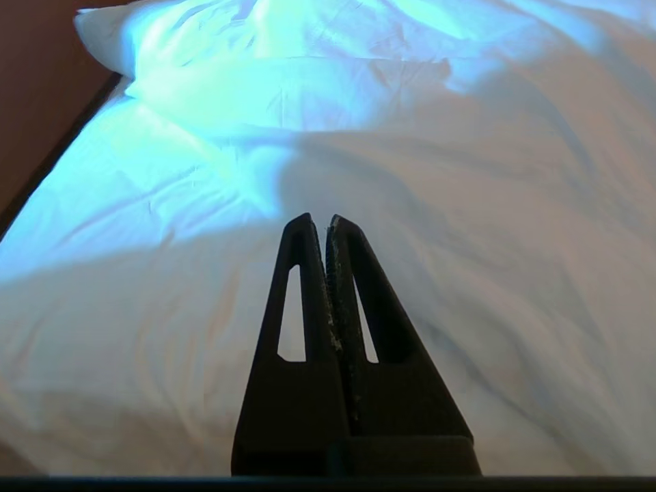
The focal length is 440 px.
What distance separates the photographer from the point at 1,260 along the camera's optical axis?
53.9 cm

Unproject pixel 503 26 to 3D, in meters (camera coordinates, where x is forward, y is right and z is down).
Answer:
(0.539, 0.207, -0.261)

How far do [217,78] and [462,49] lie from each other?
1.038 feet

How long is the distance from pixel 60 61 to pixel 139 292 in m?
1.74

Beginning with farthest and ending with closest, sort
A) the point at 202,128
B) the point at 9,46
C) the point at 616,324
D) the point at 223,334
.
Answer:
the point at 9,46 > the point at 202,128 > the point at 223,334 > the point at 616,324

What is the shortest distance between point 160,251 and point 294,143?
0.681 ft

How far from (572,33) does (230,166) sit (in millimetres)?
431

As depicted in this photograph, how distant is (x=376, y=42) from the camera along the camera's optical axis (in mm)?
558

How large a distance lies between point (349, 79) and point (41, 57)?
1684 millimetres

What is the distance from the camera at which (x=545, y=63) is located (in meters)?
0.49

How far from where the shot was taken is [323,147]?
0.48 metres

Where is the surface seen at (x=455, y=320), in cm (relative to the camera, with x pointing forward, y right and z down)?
(38.1, 10.7, 6.3)

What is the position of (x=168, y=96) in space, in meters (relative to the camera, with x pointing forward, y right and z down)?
(0.669, -0.249, -0.233)

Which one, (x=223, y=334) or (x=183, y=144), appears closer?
(x=223, y=334)

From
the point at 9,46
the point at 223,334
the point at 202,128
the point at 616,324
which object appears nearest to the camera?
the point at 616,324

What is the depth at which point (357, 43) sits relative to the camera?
560mm

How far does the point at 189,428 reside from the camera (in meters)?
0.43

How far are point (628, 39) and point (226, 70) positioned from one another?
0.47 meters

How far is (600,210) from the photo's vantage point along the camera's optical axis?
0.39m

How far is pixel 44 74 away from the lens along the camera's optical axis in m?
1.65

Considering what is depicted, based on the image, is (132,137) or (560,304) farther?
(132,137)

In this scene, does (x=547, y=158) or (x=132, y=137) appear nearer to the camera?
(x=547, y=158)

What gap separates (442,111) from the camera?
474mm
